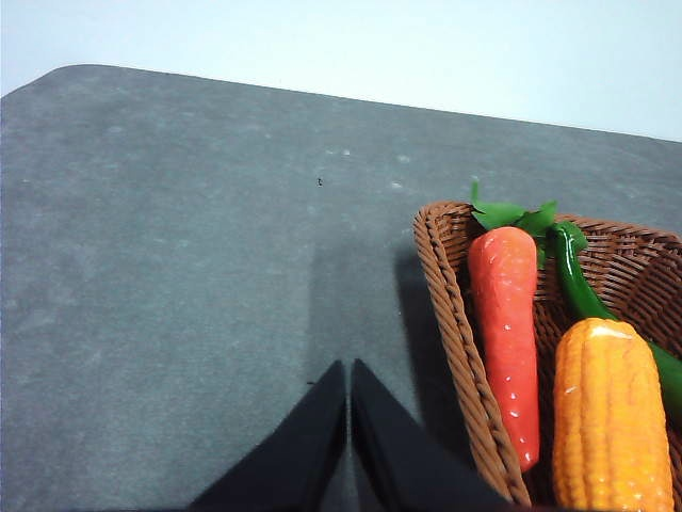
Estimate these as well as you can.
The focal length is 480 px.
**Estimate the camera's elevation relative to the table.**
The camera is at 21.4 cm.

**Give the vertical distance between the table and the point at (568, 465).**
Its height is 4.6 cm.

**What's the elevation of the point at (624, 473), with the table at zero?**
Its height is 6.1 cm.

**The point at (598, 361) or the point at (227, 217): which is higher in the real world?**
The point at (598, 361) is higher.

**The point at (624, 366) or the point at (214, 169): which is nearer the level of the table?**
The point at (214, 169) is lower.

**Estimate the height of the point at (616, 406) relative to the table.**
It's 6.0 cm up.

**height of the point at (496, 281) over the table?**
Its height is 5.8 cm.

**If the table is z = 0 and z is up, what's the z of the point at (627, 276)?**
Its height is 3.4 cm.

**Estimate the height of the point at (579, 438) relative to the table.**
It's 5.1 cm up.

